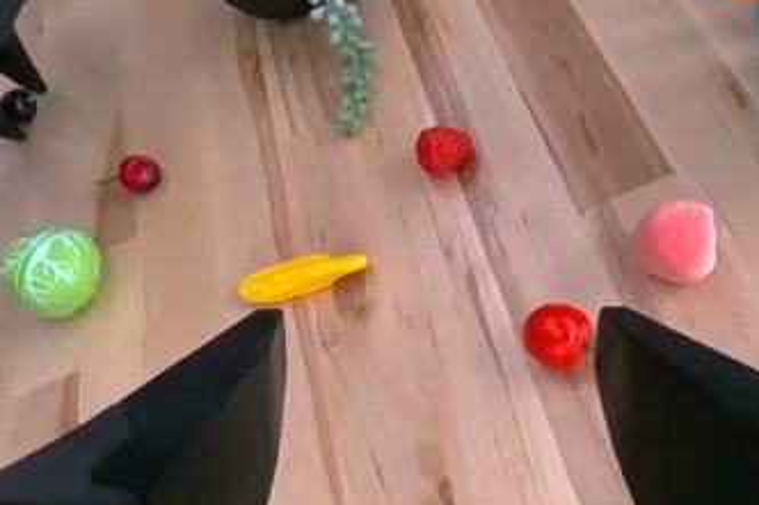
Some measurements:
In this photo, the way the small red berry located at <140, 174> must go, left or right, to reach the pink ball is right.
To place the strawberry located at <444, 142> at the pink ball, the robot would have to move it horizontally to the right in the image.
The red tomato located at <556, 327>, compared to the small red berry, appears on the right side in the image.
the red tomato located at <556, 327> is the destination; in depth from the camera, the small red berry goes closer
